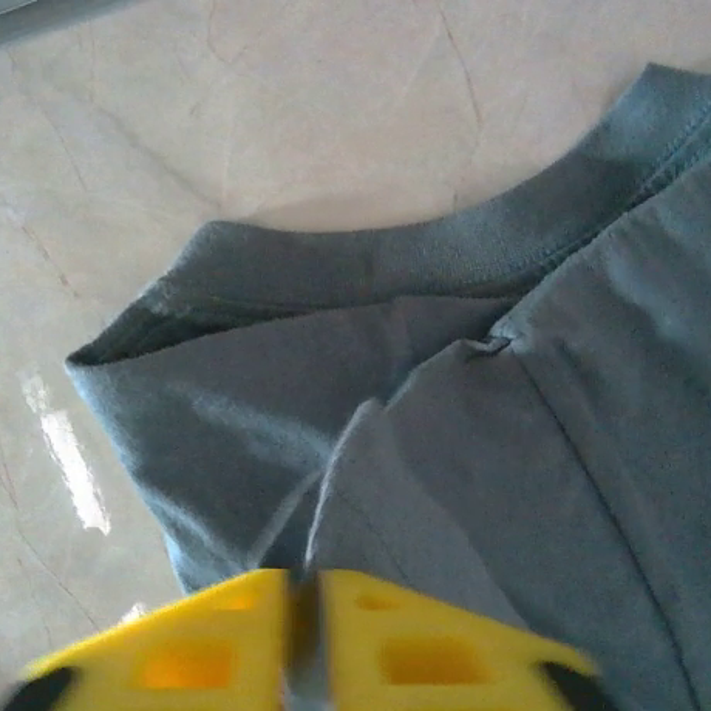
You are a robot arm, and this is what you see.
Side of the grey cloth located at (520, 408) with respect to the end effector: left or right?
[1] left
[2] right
2
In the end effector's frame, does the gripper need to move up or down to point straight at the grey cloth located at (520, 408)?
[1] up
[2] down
2
